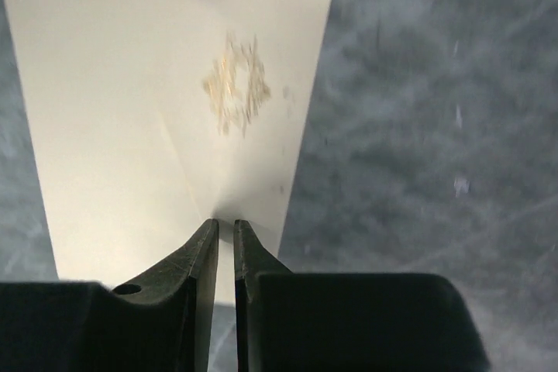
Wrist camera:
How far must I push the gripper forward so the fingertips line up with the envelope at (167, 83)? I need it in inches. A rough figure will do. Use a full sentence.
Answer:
In the pointing direction, the distance still to close between the jaws and the envelope at (167, 83) is 1 in.
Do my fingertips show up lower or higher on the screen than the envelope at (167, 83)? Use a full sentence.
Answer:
The fingertips are lower in the image.
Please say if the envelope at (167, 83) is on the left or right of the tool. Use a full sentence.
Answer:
With respect to the fingers, the envelope at (167, 83) is located on the left.
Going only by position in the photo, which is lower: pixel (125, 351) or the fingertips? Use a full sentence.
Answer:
Pixel (125, 351) is lower in the photo.
